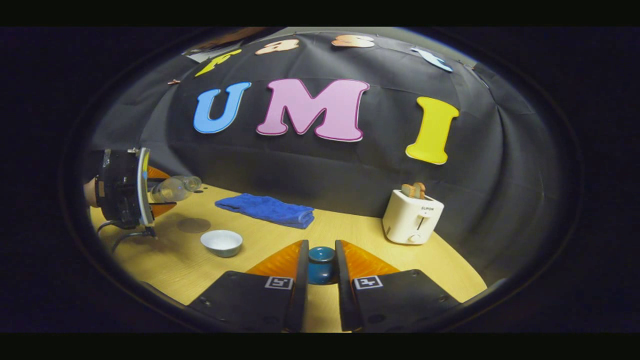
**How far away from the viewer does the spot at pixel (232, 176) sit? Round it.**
65 centimeters

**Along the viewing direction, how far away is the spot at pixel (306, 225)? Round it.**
46 centimeters

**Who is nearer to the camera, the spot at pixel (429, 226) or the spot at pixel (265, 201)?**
The spot at pixel (429, 226)

